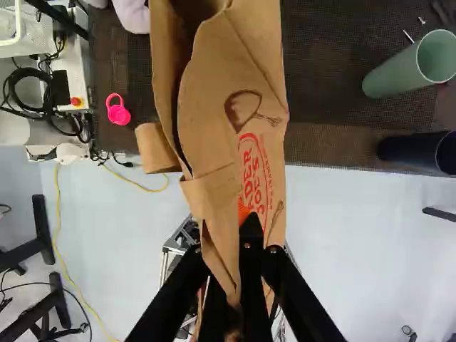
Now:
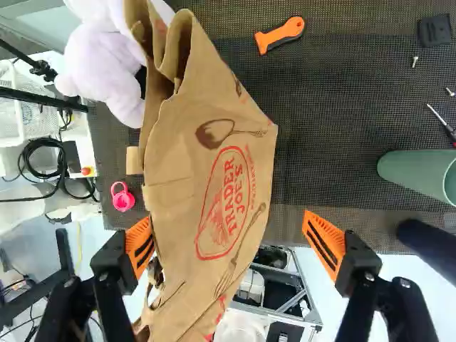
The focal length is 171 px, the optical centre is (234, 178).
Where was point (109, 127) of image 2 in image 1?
[108, 39]
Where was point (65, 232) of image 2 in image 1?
[42, 197]
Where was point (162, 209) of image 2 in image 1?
moved
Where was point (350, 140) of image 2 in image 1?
[339, 59]
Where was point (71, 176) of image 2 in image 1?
[59, 108]
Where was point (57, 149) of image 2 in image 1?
[43, 84]
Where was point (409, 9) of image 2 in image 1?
out of view
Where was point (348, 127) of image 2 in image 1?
[337, 48]
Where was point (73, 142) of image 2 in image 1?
[64, 71]
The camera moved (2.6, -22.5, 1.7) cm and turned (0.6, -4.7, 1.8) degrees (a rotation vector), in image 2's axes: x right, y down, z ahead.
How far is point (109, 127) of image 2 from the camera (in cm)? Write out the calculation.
Same point in image 1: (108, 39)
Lens distortion: too large to triangulate
Estimated depth ~ 46.3 cm
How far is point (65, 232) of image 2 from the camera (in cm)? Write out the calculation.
Same point in image 1: (42, 197)
Lens distortion: too large to triangulate
Estimated depth ~ 133.4 cm
